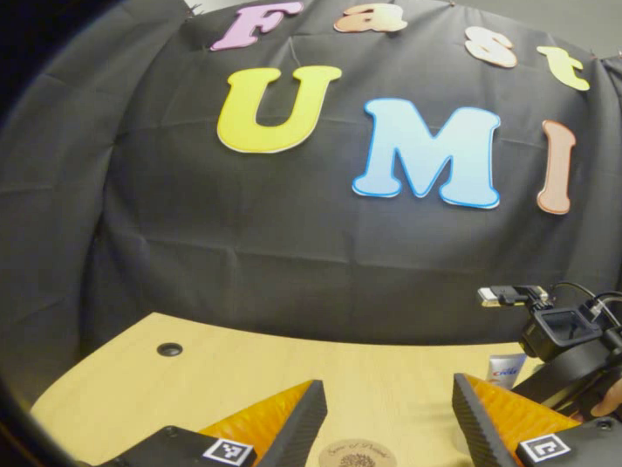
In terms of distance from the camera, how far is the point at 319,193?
738 millimetres

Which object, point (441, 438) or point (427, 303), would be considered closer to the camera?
point (441, 438)

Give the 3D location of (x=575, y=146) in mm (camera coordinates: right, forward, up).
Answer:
(871, 596, 391)

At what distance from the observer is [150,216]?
0.811 meters

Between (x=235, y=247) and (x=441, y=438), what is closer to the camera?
(x=441, y=438)

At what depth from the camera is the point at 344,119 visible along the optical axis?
0.718 m

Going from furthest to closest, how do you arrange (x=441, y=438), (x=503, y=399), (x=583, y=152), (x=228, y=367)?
(x=583, y=152)
(x=228, y=367)
(x=441, y=438)
(x=503, y=399)

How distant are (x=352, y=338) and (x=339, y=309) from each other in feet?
0.363

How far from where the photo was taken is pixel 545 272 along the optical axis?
25.95 inches

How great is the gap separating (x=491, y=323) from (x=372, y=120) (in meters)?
0.788

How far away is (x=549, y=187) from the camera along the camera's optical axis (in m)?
0.637

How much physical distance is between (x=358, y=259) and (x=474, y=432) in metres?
0.671

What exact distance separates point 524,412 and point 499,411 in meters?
0.011

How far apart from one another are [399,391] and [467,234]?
51.7 centimetres

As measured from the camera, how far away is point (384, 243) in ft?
2.371

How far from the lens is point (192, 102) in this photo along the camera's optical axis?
0.772 metres

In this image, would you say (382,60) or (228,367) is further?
(382,60)

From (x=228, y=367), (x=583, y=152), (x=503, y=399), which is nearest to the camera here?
(x=503, y=399)

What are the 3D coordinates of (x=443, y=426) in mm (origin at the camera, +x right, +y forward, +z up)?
(178, 291, -335)

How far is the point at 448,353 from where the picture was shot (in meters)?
0.549

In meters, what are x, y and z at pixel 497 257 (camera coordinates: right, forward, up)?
(0.539, 0.678, -0.075)

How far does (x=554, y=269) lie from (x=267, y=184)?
96.0 cm
